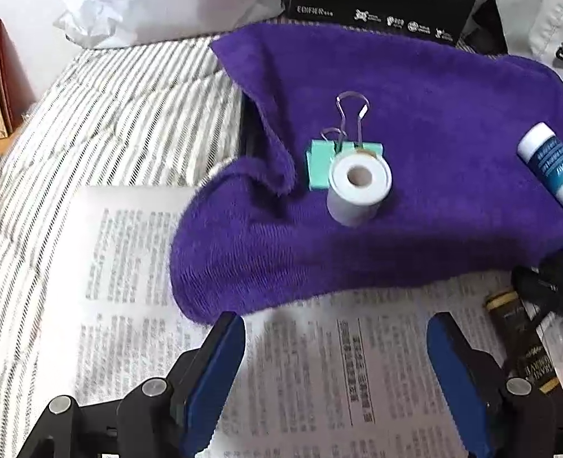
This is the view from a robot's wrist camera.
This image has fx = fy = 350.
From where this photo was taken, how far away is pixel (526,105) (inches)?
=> 10.8 inches.
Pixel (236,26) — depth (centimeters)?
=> 30.5 centimeters.
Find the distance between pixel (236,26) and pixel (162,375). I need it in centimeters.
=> 31.4 centimeters.
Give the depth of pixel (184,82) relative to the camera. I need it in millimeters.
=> 257 millimeters.
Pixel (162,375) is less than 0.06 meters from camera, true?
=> Nope.
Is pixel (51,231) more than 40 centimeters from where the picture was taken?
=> Nope.
